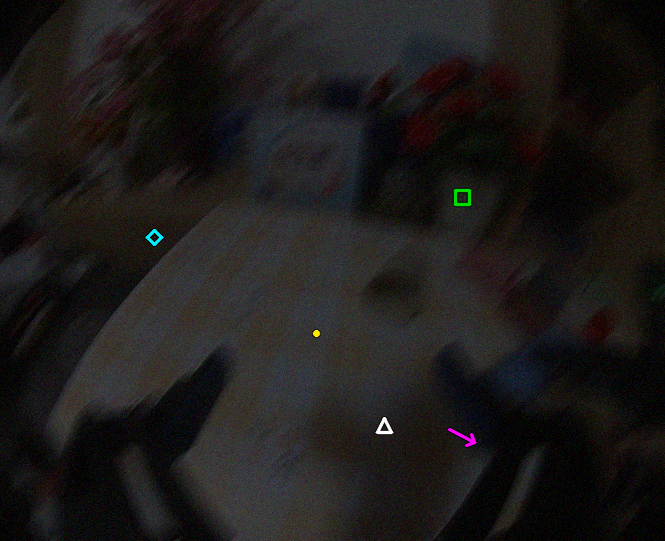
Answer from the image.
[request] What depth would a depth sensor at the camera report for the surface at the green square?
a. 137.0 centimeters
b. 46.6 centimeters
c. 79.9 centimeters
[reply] b
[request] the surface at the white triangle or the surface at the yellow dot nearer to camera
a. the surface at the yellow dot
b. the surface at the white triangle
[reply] b
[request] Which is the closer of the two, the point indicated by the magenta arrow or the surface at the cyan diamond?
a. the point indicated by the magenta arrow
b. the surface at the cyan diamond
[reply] a
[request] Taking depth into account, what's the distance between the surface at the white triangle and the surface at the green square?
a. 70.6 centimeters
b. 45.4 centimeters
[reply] b
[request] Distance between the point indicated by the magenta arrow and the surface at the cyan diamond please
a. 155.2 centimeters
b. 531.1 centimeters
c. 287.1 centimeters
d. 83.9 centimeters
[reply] d
